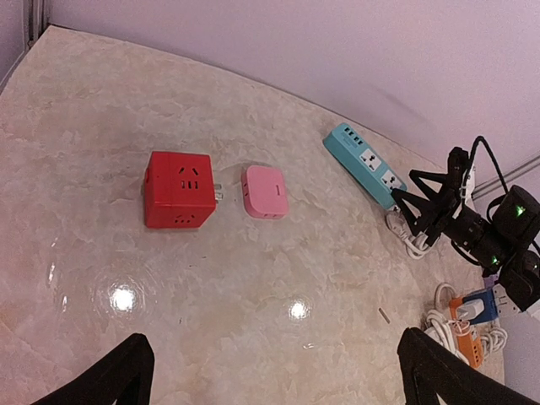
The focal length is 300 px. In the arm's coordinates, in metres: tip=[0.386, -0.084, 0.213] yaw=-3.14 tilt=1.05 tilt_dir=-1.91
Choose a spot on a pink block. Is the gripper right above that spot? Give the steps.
Pink block: at (263, 183)
Where the gripper would land: (167, 348)
Gap right in the picture ~ 0.093 m
Gap up in the picture ~ 0.198 m
Picture right, in the arm's axes = (cos(yaw), sin(yaw)) = (cos(-3.14), sin(-3.14)) = (-1.000, -0.002)
Picture up, in the arm's axes = (-sin(yaw), cos(yaw)) = (0.002, -1.000)
Move = gap right * picture right + gap up * picture up = 0.093 * (-1.000, -0.002) + 0.198 * (0.002, -1.000) = (-0.093, -0.198) m
New position = tip + move = (0.386, -0.084) + (-0.093, -0.198) = (0.293, -0.282) m
Distance to move = sqrt((-0.093)**2 + (-0.198)**2) = 0.219 m
Lined up (within 0.02 m)? 0.219 >= 0.02, so no
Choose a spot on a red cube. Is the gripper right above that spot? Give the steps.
Red cube: at (179, 180)
Where the gripper would land: (167, 348)
Gap right in the picture ~ -0.016 m (measured parallel to the ground, though from here the point appears right of the landing spot)
Gap up in the picture ~ 0.145 m
Picture right, in the arm's axes = (cos(yaw), sin(yaw)) = (cos(-3.14), sin(-3.14)) = (-1.000, -0.002)
Picture up, in the arm's axes = (-sin(yaw), cos(yaw)) = (0.002, -1.000)
Move = gap right * picture right + gap up * picture up = -0.016 * (-1.000, -0.002) + 0.145 * (0.002, -1.000) = (0.016, -0.145) m
New position = tip + move = (0.386, -0.084) + (0.016, -0.145) = (0.402, -0.229) m
Distance to move = sqrt(0.016**2 + (-0.145)**2) = 0.146 m
Lined up (within 0.02 m)? 0.146 >= 0.02, so no
